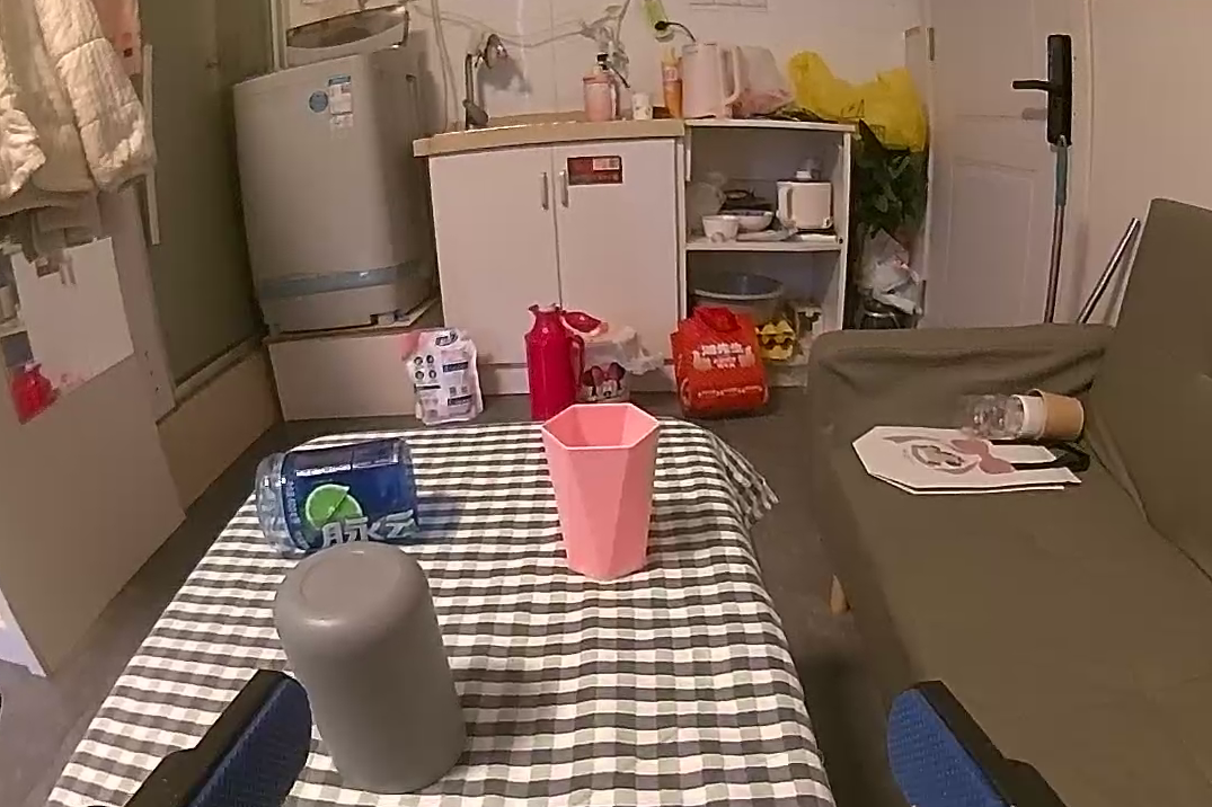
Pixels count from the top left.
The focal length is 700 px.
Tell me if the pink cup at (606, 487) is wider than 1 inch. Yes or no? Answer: Yes.
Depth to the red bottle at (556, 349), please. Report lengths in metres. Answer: ~1.618 metres.
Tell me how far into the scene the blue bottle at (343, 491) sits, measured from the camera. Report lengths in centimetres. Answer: ~44.0 centimetres.
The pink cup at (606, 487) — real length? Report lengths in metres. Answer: ~0.109 metres.
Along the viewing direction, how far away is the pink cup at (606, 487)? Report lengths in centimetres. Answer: ~39.2 centimetres.
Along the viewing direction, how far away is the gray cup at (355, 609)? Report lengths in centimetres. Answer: ~25.6 centimetres.
